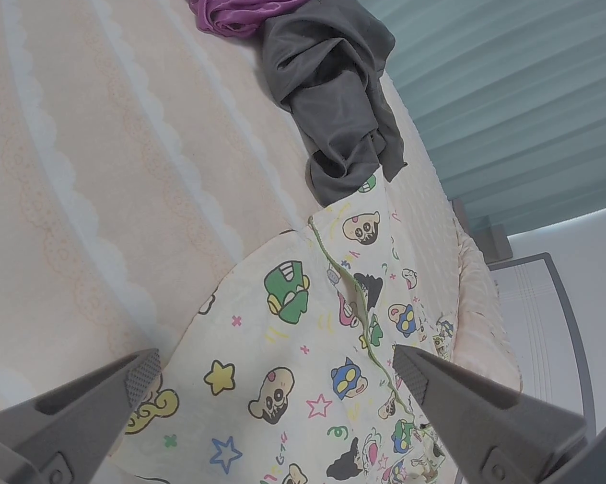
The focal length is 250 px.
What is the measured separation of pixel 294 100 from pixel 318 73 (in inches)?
1.81

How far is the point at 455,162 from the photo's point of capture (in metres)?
1.32

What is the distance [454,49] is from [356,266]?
1.47 meters

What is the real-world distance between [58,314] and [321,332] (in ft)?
0.61

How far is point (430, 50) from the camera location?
1043 mm

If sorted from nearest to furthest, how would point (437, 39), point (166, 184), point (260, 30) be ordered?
point (166, 184) < point (260, 30) < point (437, 39)

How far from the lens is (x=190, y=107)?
166 mm

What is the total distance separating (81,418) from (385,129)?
0.42 metres

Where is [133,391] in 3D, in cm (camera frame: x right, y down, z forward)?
(-6.0, 5.6, 7.0)

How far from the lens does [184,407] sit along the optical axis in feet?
0.37

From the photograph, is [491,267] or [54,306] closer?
[54,306]

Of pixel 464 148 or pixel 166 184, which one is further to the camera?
pixel 464 148

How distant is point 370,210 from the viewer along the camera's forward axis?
0.908 feet

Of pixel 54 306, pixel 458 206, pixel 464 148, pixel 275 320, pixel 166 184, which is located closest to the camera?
pixel 54 306

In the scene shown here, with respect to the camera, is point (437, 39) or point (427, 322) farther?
point (437, 39)

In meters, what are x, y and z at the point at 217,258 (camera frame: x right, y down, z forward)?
(-0.057, 0.011, 0.160)

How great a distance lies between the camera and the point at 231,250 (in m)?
0.17

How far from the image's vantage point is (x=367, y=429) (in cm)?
23.8

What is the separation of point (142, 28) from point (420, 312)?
0.50m

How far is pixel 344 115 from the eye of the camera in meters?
0.26

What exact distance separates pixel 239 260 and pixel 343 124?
0.621 feet

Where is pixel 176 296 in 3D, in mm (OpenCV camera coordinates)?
(-73, 33, 132)

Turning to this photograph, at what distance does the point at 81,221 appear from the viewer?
9.8 cm
